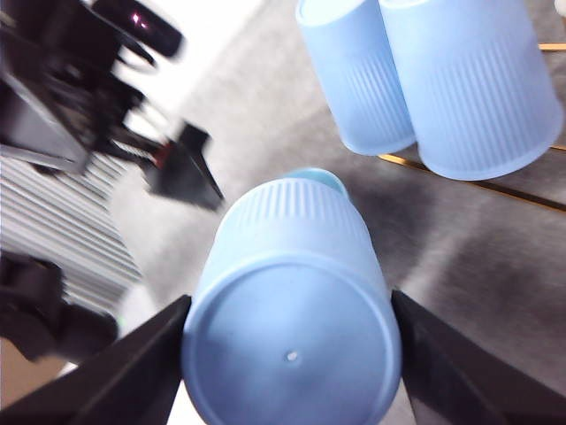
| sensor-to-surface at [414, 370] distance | 101 mm |
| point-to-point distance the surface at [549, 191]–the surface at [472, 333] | 100 mm |
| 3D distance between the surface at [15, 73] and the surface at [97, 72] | 50 mm |
